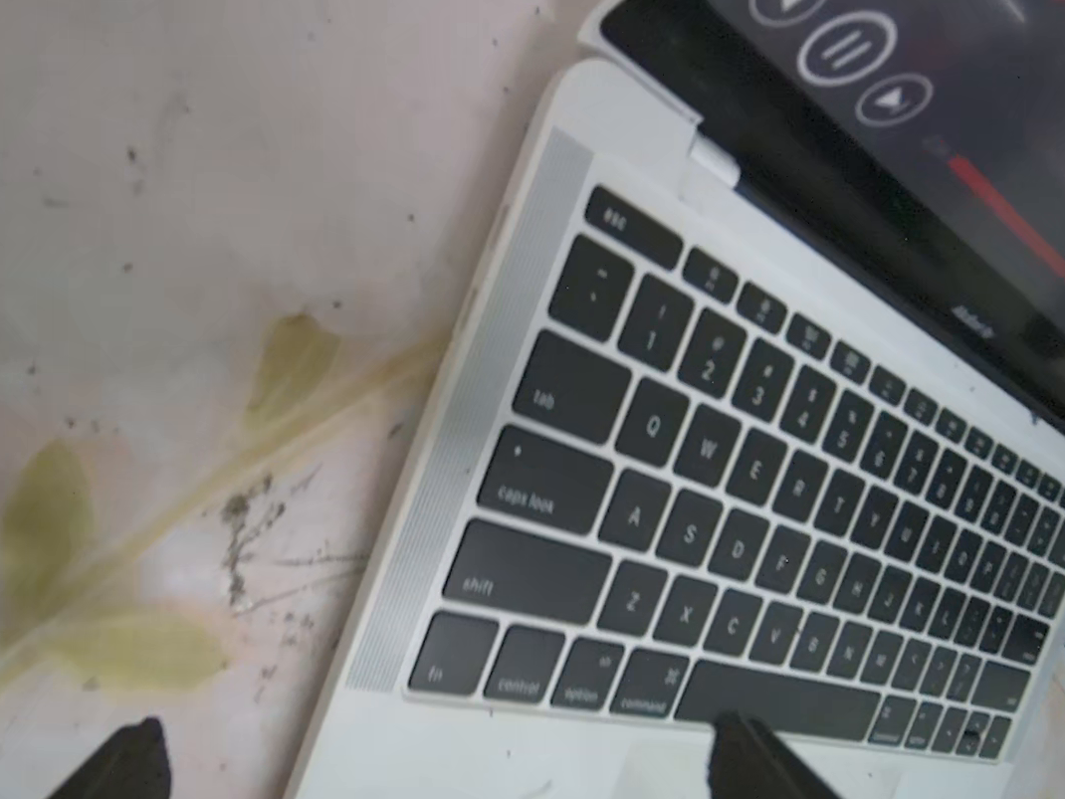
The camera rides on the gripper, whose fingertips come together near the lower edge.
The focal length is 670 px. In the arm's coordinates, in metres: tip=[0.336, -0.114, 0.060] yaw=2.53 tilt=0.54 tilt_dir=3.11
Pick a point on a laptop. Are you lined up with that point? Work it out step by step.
Laptop: at (952, 220)
Where the gripper would land: (353, 633)
Gap right in the picture: about 0.138 m
Gap up in the picture: about 0.073 m
Picture right, in the arm's axes = (cos(yaw), sin(yaw)) = (cos(2.53), sin(2.53)) = (-0.819, 0.574)
Picture up, in the arm's axes = (-sin(yaw), cos(yaw)) = (-0.574, -0.819)
Move = gap right * picture right + gap up * picture up = 0.138 * (-0.819, 0.574) + 0.073 * (-0.574, -0.819) = (-0.155, 0.019) m
New position = tip + move = (0.336, -0.114) + (-0.155, 0.019) = (0.181, -0.095) m
Distance to move = sqrt((-0.155)^2 + 0.019^2) = 0.156 m
Lined up (within 0.02 m)? 0.156 >= 0.02, so no
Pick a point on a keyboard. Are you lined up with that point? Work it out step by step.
Keyboard: at (752, 535)
Where the gripper would land: (353, 633)
Gap right in the picture: about 0.105 m
Gap up in the picture: about 0.000 m
Picture right, in the arm's axes = (cos(yaw), sin(yaw)) = (cos(2.53), sin(2.53)) = (-0.819, 0.574)
Picture up, in the arm's axes = (-sin(yaw), cos(yaw)) = (-0.574, -0.819)
Move = gap right * picture right + gap up * picture up = 0.105 * (-0.819, 0.574) + 0.000 * (-0.574, -0.819) = (-0.086, 0.060) m
New position = tip + move = (0.336, -0.114) + (-0.086, 0.060) = (0.250, -0.054) m
Distance to move = sqrt((-0.086)^2 + 0.060^2) = 0.105 m
Lined up (within 0.02 m)? 0.105 >= 0.02, so no
